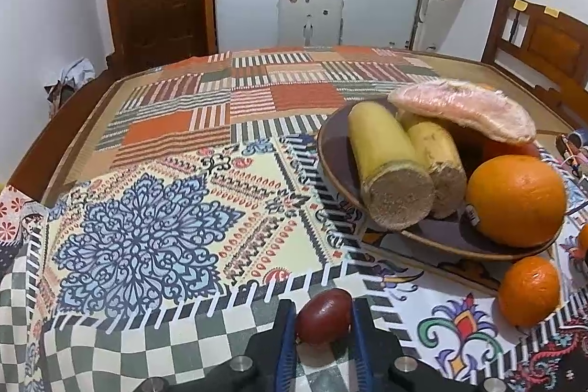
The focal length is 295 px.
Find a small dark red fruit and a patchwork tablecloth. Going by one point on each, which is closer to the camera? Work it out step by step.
Small dark red fruit: pixel (323, 323), depth ≈ 11.6 cm
Patchwork tablecloth: pixel (143, 236), depth ≈ 16.7 cm
Comparison: 11.6 < 16.7
Answer: small dark red fruit
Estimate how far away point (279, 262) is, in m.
0.16
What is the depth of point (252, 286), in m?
0.15
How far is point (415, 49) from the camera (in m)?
1.79
